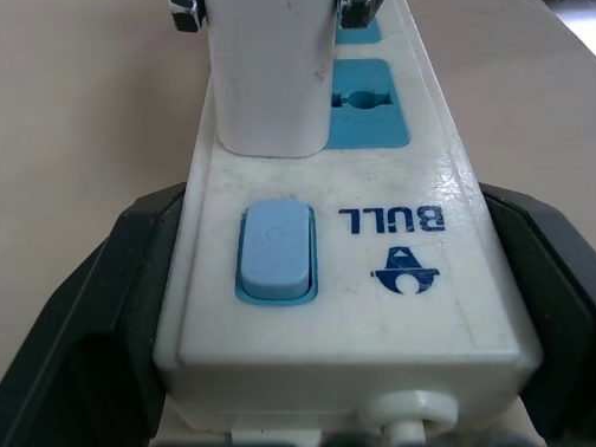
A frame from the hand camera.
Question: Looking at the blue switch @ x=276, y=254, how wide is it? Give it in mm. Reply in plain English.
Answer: The true width of the blue switch @ x=276, y=254 is 12mm.

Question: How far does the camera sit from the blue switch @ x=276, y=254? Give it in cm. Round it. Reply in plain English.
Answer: Looking through the camera, the blue switch @ x=276, y=254 is about 7cm away.

